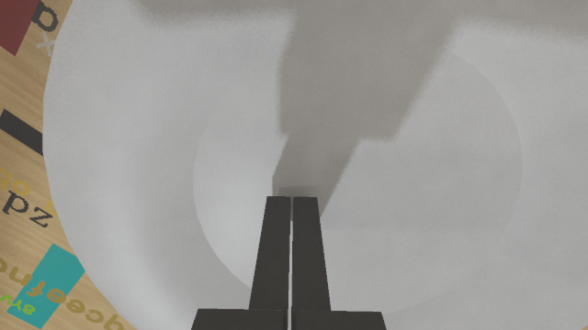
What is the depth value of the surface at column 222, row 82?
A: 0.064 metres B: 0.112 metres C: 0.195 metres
B
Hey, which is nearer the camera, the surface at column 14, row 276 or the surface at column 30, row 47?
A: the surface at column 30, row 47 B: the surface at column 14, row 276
A
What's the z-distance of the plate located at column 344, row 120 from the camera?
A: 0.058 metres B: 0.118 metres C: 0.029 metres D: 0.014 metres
B
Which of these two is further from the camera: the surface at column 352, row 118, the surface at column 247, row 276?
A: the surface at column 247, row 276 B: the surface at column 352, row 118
A
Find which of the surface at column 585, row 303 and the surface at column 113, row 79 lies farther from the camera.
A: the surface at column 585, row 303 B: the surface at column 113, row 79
A
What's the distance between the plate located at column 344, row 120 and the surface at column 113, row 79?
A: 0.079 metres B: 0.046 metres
A
